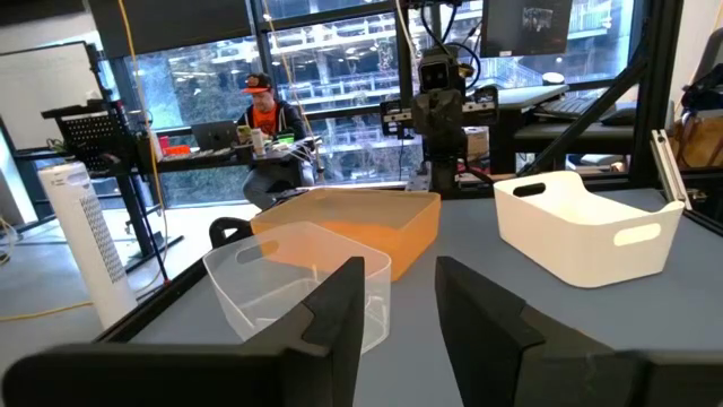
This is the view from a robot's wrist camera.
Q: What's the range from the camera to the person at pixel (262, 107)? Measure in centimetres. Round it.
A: approximately 284 cm
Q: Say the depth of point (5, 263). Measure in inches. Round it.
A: approximately 125 in
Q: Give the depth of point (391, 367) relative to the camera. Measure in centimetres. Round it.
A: approximately 33 cm
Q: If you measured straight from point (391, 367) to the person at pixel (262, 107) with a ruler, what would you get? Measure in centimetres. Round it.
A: approximately 280 cm
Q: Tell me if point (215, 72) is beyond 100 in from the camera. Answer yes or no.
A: yes
